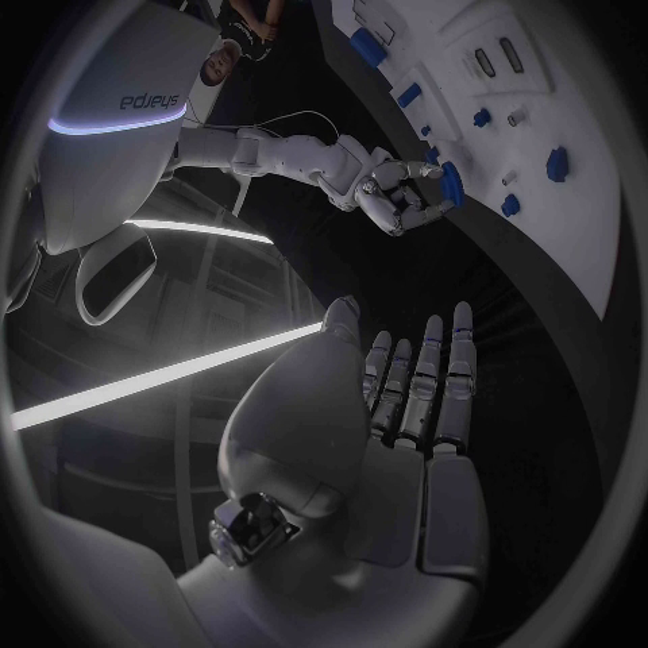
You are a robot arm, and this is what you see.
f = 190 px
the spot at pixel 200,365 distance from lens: 1.36 meters
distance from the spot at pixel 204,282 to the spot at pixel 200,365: 1.36 meters
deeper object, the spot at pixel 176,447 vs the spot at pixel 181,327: the spot at pixel 181,327
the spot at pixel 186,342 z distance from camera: 1.98 meters
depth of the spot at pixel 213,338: 2.20 meters
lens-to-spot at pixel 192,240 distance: 2.30 meters
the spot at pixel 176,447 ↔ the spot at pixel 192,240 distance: 2.40 meters
